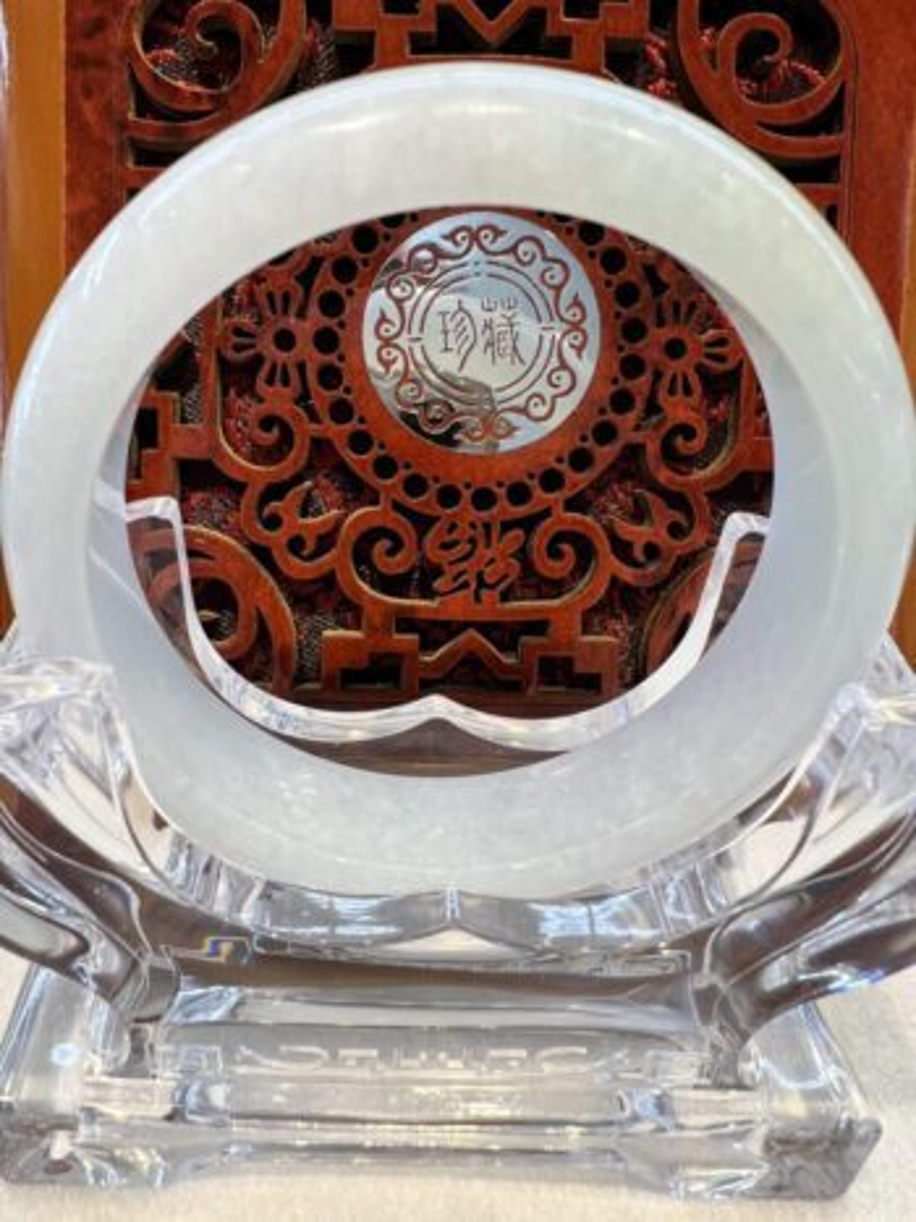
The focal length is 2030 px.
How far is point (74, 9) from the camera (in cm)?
23.0
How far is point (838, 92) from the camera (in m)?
0.24
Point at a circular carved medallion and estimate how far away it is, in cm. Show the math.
Location: (482, 333)
Opposite edges: (459, 451), (503, 215)
Apparent size = √((503 − 459)² + (451 − 215)²) = 240 px
True size ≈ 2.8 cm
Depth = focal length × true size / apparent size = 2030 × 2.8 / 240 = 23.7 cm
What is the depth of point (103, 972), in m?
0.16
